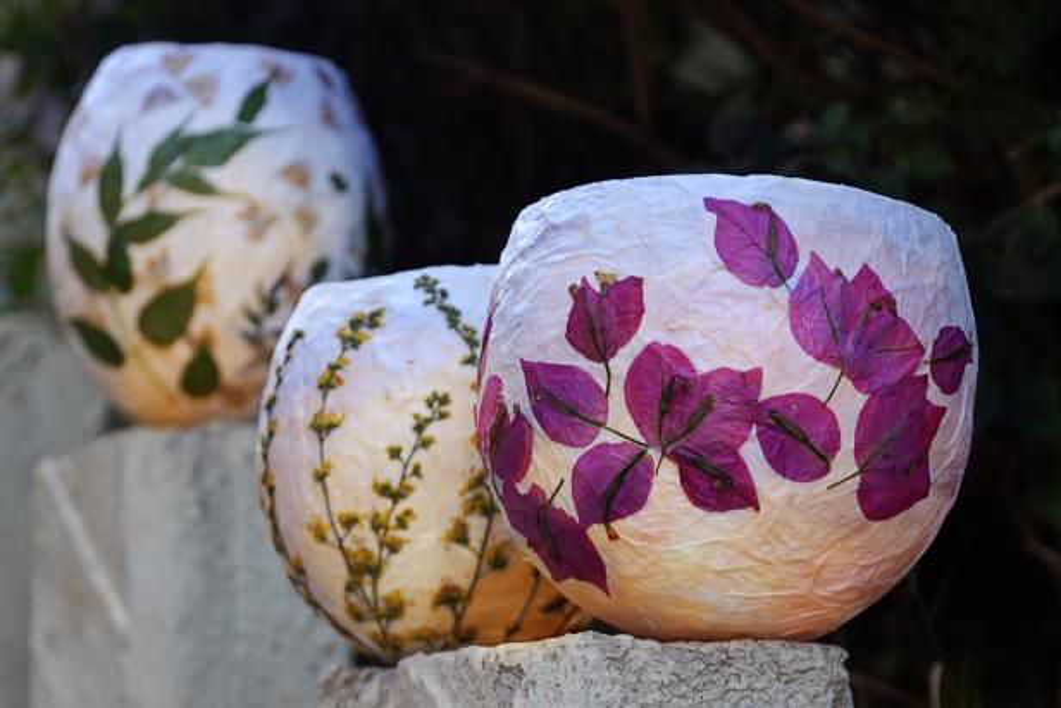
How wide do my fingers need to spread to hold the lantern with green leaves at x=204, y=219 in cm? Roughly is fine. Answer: 12 cm.
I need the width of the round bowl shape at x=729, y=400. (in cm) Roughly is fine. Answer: 13 cm.
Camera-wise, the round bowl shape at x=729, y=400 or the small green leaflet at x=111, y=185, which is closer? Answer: The round bowl shape.
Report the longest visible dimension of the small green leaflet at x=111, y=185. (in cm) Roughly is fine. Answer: 3 cm.
